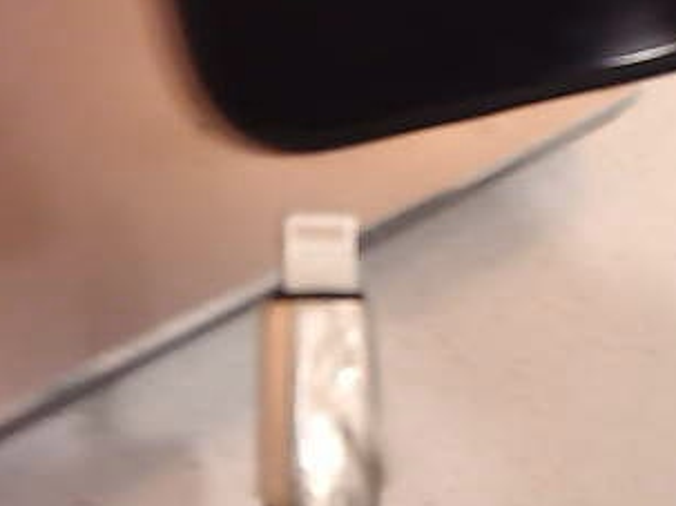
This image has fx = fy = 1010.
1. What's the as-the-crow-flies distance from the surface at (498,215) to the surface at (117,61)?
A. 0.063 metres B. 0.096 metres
B
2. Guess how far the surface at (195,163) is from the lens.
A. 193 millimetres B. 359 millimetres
A
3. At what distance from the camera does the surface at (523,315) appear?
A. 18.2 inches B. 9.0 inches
B
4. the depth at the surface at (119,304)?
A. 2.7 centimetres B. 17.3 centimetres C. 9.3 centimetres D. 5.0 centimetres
B
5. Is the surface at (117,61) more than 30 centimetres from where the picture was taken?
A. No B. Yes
A
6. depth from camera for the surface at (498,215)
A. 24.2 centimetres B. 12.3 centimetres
A
